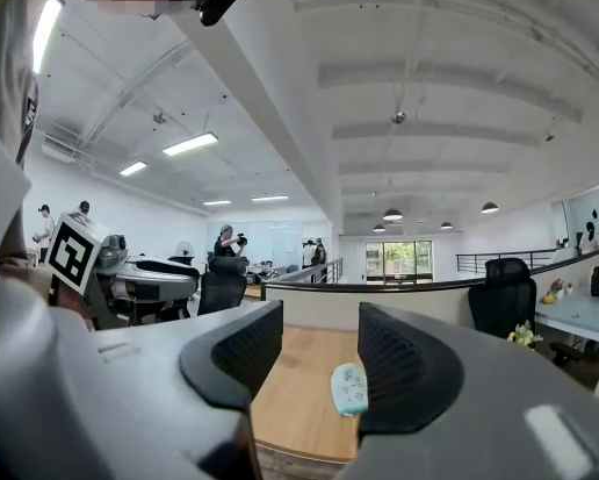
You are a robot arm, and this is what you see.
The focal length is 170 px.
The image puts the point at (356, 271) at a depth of 21.4 feet.
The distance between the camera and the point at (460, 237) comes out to 17.0 feet.
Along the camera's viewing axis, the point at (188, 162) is 14.4 feet out.
